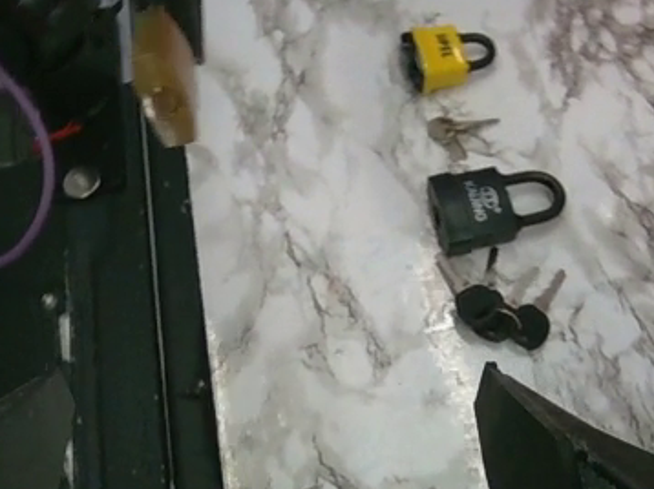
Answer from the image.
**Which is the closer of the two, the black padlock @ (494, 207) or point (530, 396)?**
point (530, 396)

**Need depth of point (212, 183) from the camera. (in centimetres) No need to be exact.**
55 centimetres

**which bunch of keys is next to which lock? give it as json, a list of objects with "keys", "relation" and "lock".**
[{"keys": "small metal keys", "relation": "next to", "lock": "yellow padlock"}, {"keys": "keys with black heads", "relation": "next to", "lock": "black padlock"}]

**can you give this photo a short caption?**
two padlocks and their keys on a marbled surface

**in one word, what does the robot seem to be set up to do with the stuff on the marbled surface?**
manipulation

